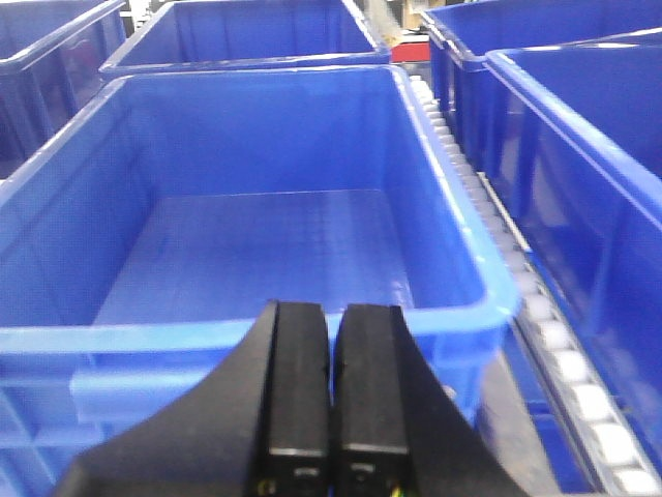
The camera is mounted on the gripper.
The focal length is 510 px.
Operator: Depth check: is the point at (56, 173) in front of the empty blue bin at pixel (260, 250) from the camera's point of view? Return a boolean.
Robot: True
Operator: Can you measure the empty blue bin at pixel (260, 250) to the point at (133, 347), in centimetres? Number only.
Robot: 32.4
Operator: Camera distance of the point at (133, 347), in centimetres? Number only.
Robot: 22.9
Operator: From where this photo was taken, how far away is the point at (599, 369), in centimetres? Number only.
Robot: 42.2
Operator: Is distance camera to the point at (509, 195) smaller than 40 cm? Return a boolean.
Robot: False
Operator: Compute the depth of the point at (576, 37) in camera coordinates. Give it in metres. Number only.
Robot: 0.957
